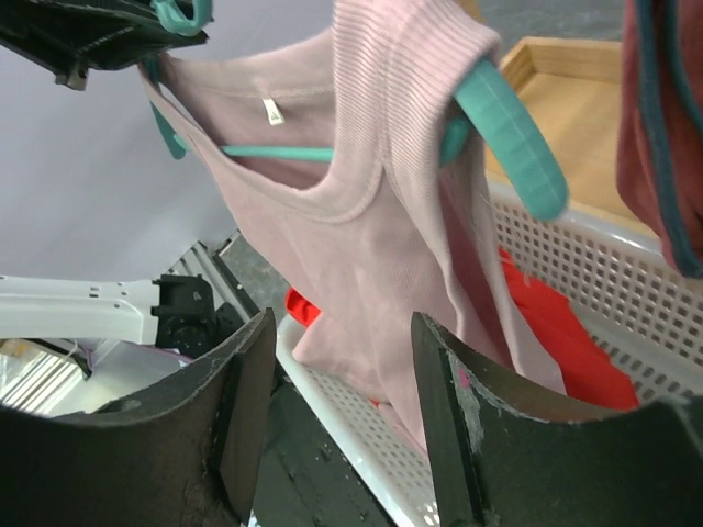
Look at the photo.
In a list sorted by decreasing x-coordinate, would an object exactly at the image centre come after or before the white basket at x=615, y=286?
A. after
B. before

A

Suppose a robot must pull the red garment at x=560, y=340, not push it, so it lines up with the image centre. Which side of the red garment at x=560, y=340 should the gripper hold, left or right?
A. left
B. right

A

